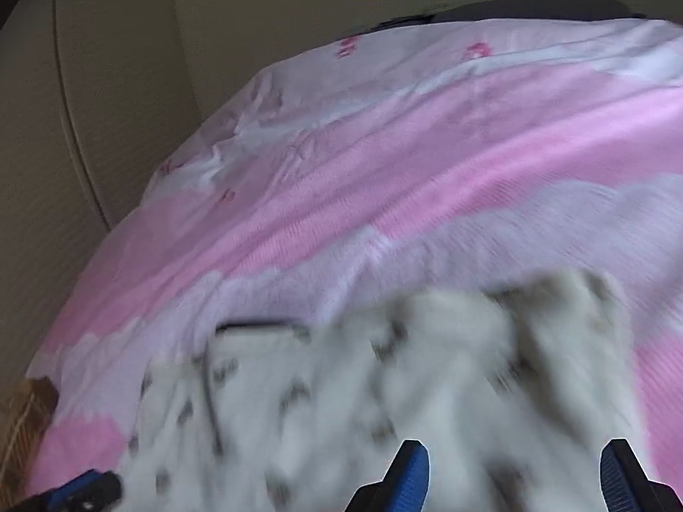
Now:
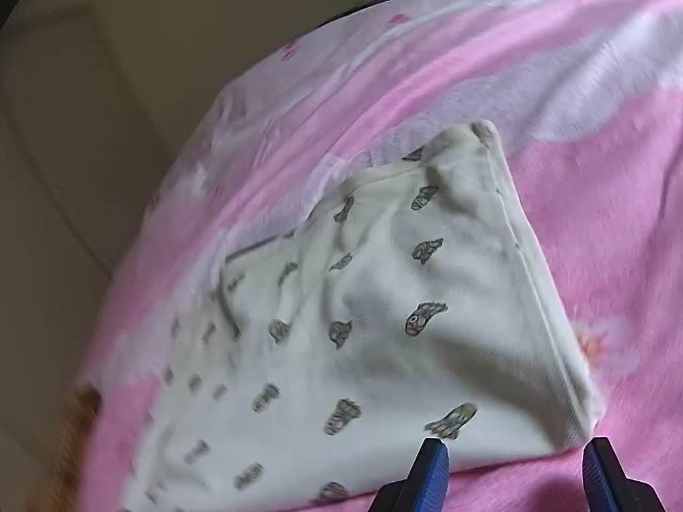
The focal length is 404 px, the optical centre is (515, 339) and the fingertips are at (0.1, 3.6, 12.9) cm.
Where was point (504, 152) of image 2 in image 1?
[629, 338]
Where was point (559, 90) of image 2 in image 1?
out of view
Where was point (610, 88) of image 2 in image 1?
out of view
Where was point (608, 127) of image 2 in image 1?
out of view
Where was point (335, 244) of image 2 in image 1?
[370, 389]
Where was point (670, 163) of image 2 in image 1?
out of view
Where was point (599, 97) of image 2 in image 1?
out of view
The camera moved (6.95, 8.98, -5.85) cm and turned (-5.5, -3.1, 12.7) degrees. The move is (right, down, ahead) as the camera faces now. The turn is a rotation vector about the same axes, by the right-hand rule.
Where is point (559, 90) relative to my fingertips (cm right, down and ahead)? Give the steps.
Match in image 1: out of view, so can't triangulate
Estimated depth ≈ 24.6 cm
Right of the camera ≈ 3.1 cm
Down from the camera ≈ -17.7 cm
From the fingertips = (right, down, depth) − fingertips = (3.1, -17.7, 24.6) − (0.1, 3.6, 12.9) = (3.0, -21.3, 11.7) cm
If I closed now, would that point be between the fingertips? no
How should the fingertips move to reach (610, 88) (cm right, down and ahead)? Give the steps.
Match in image 1: out of view, so can't triangulate
Estimated depth ≈ 23.4 cm
Right of the camera ≈ 6.6 cm
Down from the camera ≈ -17.3 cm
From the fingertips = (right, down, depth) − fingertips = (6.6, -17.3, 23.4) − (0.1, 3.6, 12.9) = (6.5, -20.9, 10.5) cm
If I closed now, would that point be between the fingertips? no
